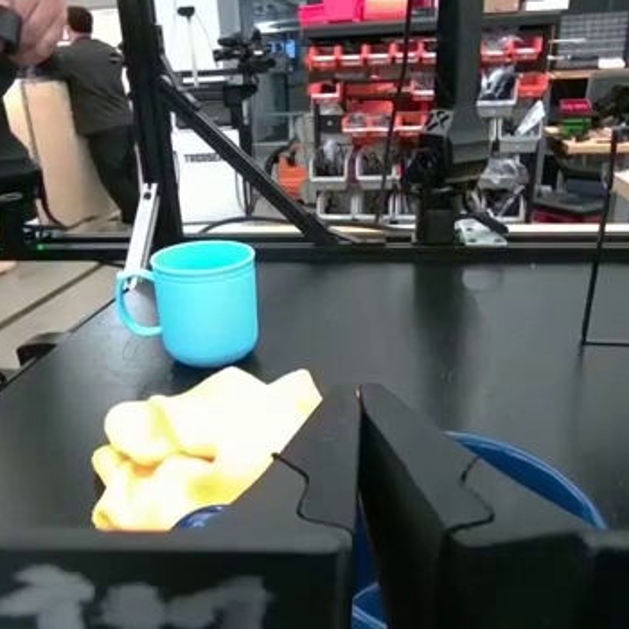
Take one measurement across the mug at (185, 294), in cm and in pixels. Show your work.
Real span ≈ 10.7 cm
Edges: (183, 244), (189, 364)
Span in pixels = √((189 - 183)² + (364 - 244)²) = 120 px
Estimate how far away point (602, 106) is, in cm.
298.6
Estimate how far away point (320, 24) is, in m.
2.398
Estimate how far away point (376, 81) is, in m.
2.441
